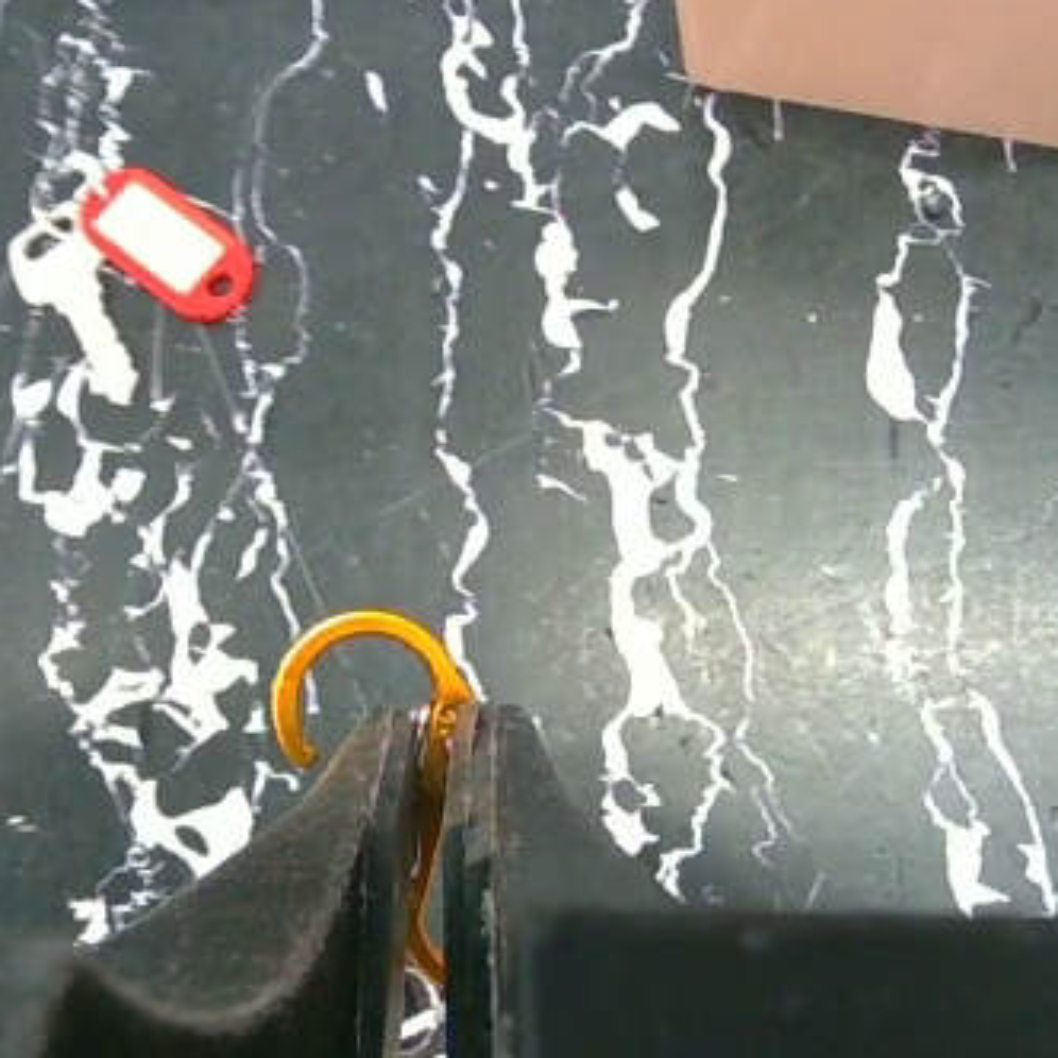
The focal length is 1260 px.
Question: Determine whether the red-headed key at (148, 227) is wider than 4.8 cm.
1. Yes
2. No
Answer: 2.

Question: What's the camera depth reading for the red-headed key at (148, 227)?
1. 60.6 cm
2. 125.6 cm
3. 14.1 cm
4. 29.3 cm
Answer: 4.

